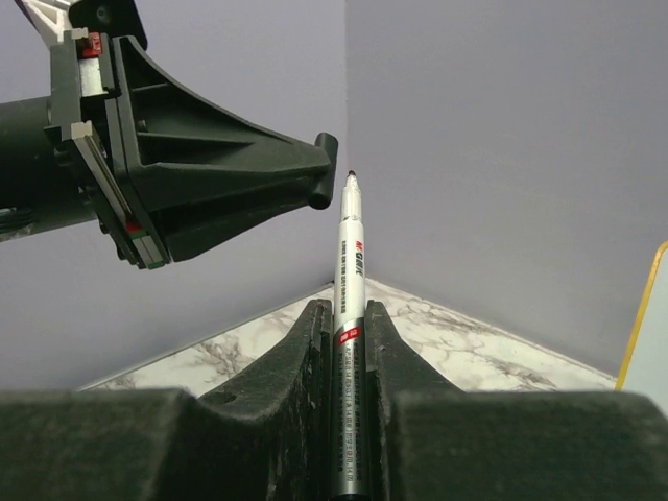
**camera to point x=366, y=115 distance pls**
about 834 mm

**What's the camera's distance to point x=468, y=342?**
about 700 mm

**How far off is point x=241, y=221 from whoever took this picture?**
about 211 mm

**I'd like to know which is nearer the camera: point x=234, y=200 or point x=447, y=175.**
point x=234, y=200

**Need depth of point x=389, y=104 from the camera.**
about 791 mm

